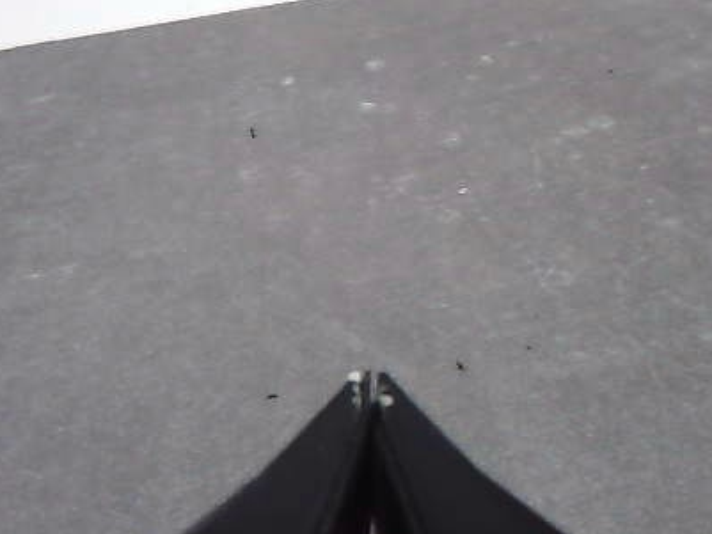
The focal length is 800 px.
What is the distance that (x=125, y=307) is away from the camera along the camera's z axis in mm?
377

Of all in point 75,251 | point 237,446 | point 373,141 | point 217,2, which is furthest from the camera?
point 217,2

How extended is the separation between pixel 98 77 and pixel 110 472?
43.3 centimetres

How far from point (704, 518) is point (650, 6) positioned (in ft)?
1.563

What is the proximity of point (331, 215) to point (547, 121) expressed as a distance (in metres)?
0.151

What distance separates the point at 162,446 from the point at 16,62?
0.516 metres

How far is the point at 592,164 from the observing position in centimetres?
42.8

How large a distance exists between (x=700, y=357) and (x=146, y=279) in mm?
250

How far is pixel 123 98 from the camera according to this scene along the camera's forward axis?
23.67 inches

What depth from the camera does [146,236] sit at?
1.408 ft

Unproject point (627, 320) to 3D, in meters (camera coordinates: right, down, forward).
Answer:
(0.109, 0.021, 0.322)

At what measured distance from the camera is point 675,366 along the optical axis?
0.298m

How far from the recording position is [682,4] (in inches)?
23.94

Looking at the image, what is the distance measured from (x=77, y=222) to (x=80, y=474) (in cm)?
19.1

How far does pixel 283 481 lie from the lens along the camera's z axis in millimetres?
95

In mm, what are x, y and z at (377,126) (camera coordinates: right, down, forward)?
(13, -88, 503)

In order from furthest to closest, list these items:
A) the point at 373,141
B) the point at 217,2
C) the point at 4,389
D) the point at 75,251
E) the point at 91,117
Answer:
the point at 217,2 → the point at 91,117 → the point at 373,141 → the point at 75,251 → the point at 4,389

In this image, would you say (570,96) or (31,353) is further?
(570,96)

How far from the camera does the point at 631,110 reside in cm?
47.5

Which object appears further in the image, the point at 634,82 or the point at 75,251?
the point at 634,82

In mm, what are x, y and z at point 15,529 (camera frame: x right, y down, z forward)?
(-115, 89, 280)

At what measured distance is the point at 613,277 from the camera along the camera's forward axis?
1.135 feet
